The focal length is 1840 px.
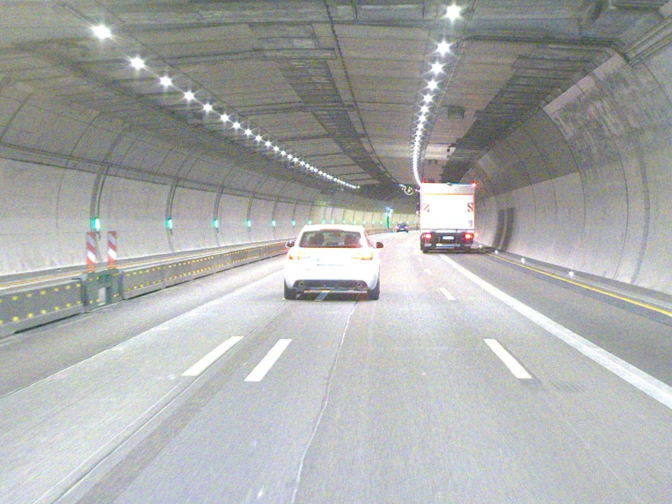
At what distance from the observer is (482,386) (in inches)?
670

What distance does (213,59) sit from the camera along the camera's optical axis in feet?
138

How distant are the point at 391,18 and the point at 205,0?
16.1 ft

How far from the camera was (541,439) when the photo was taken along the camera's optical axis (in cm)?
1286

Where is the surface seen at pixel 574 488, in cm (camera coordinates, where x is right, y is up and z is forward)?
(137, -135, 1051)

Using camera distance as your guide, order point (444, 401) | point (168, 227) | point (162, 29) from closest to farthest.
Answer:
point (444, 401), point (162, 29), point (168, 227)

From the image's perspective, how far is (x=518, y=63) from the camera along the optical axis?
139 feet

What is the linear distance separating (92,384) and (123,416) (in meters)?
3.10

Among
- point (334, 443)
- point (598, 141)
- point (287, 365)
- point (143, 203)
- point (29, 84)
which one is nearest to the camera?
point (334, 443)

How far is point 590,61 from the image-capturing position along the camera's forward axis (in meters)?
40.5

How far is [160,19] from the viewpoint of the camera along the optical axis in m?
34.2

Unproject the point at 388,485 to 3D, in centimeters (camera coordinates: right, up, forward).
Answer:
(31, -135, 1069)

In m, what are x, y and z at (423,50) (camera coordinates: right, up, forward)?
(1.93, 4.39, 40.15)

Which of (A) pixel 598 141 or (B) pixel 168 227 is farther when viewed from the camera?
(B) pixel 168 227

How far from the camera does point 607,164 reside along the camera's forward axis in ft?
169

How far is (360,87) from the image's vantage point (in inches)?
2049

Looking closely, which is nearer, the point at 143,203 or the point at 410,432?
the point at 410,432

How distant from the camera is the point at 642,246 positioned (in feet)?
147

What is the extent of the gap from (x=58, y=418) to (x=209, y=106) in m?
44.1

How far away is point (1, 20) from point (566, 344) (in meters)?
15.3

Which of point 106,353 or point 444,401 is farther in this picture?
point 106,353

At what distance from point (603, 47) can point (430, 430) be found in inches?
990

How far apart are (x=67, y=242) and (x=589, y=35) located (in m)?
23.0
